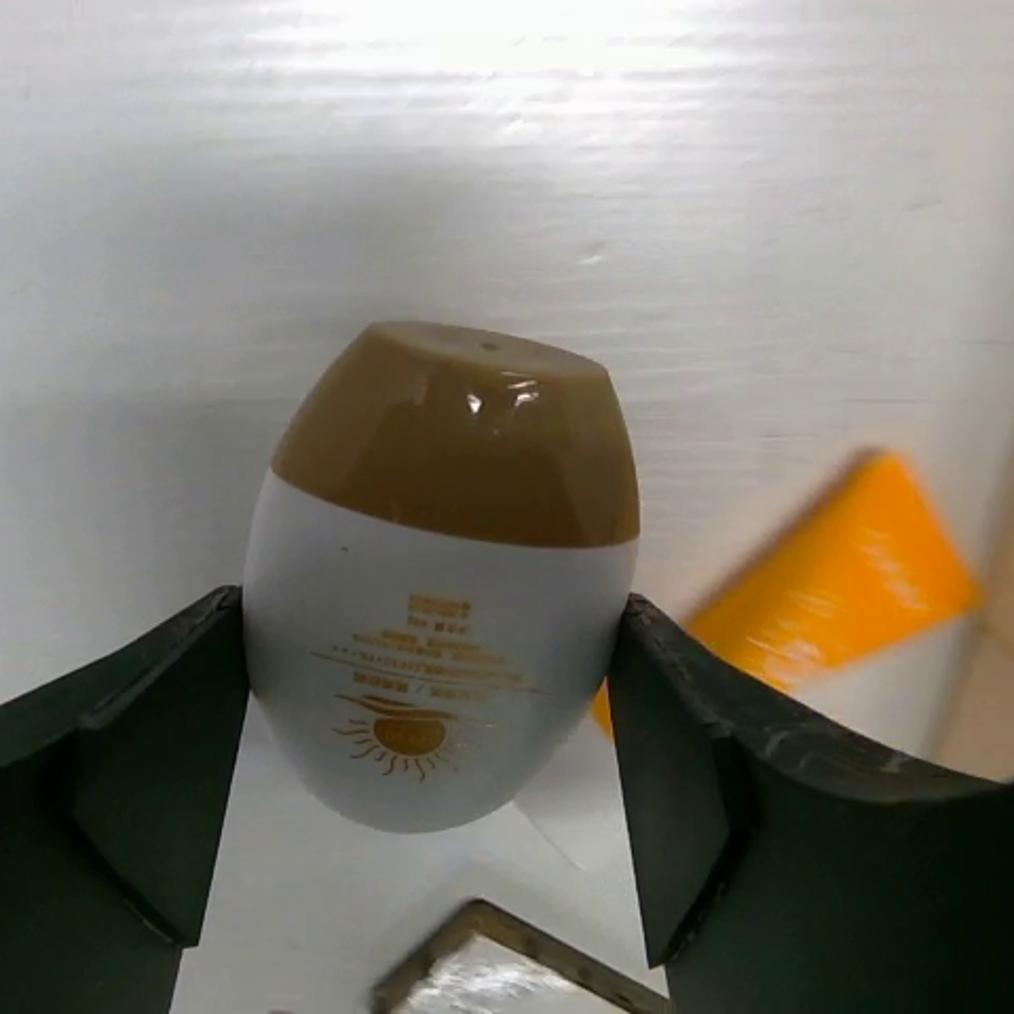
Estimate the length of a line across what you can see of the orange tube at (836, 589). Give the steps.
True span ≈ 3.5 cm
Edges: (781, 531), (890, 647)
Apparent span = √((890 − 781)² + (647 − 531)²) = 159 px
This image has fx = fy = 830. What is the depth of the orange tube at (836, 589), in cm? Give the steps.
Distance = focal length × true span / apparent span = 830 × 3.5 / 159 = 18.3 cm
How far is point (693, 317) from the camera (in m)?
0.167
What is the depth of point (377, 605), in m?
0.116
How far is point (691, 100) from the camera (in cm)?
15.1
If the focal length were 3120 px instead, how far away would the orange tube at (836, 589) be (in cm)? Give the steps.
Distance = focal length × true span / apparent span = 3120 × 3.5 / 159 = 68.7 cm
